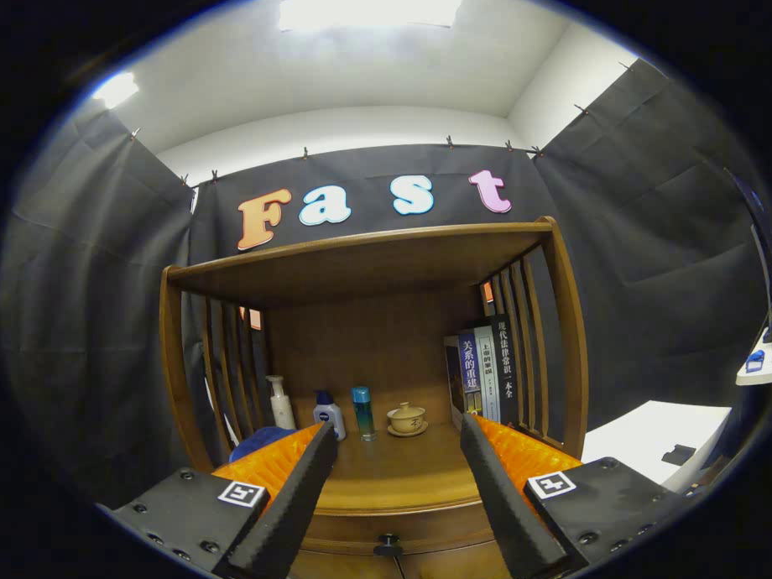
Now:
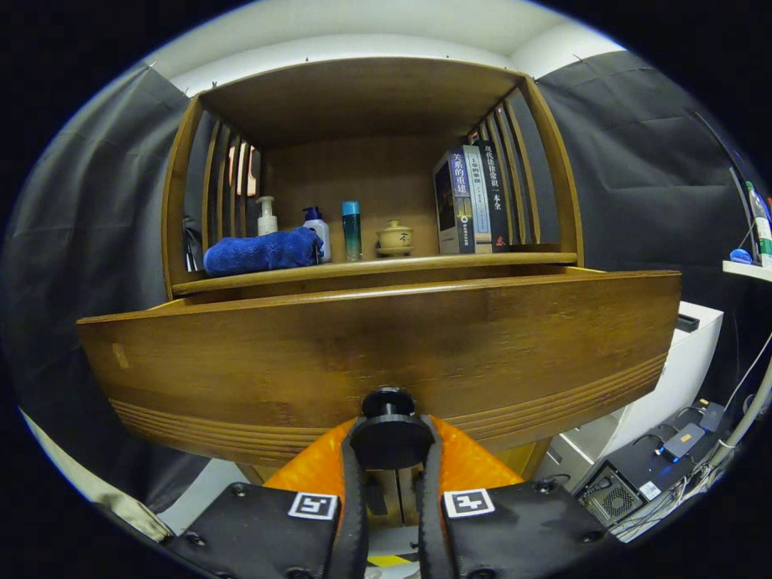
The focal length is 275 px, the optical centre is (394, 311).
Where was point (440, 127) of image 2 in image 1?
[451, 282]
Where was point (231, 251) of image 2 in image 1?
hidden
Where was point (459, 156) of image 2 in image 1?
[470, 344]
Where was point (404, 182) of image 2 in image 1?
[415, 351]
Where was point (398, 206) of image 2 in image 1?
[409, 377]
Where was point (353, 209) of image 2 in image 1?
[363, 397]
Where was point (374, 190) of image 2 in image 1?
[384, 362]
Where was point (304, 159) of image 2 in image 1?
[309, 325]
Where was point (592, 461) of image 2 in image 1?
hidden
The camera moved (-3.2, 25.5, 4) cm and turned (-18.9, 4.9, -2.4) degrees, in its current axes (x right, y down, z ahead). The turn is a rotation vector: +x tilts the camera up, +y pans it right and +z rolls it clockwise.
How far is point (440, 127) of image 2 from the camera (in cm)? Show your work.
Match in image 1: (451, 282)
Lens distortion: too large to triangulate
Depth by eye ~ 52.0 cm
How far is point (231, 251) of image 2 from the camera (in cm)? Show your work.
Match in image 1: hidden, so can't triangulate
Depth by eye ~ 32.8 cm
